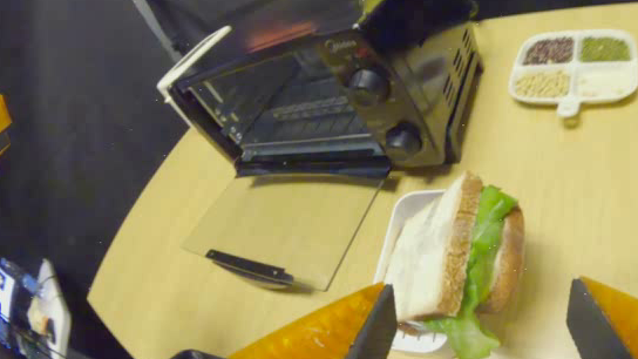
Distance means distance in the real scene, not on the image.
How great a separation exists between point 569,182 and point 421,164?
0.152m

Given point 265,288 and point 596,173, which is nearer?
point 596,173

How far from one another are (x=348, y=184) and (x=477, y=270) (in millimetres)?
285

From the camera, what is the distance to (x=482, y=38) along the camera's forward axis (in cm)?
54.1

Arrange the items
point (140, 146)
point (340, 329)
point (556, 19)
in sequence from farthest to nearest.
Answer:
point (140, 146), point (556, 19), point (340, 329)

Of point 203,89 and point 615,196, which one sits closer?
point 615,196

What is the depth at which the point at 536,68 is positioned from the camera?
0.389 metres

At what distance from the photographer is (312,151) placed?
0.475 m

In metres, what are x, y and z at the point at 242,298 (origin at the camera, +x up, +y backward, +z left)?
(-0.161, -0.441, 0.105)

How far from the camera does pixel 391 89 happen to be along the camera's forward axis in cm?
30.9

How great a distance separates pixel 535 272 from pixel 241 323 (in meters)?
0.327

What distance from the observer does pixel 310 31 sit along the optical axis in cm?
30.0

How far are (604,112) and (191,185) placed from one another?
706 mm

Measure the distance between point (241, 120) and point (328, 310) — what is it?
45.7 centimetres

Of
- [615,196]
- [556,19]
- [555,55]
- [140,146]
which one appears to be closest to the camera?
[615,196]

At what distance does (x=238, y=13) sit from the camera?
3.015ft

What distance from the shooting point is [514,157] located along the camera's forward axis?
346 mm

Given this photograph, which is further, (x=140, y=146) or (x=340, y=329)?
(x=140, y=146)

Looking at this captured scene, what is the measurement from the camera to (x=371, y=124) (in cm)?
35.5

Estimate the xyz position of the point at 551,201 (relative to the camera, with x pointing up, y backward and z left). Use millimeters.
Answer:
(-26, -288, -202)

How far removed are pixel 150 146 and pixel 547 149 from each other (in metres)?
0.977

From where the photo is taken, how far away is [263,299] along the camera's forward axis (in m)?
0.418

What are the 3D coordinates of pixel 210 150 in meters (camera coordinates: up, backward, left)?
(0.061, -0.794, 0.238)
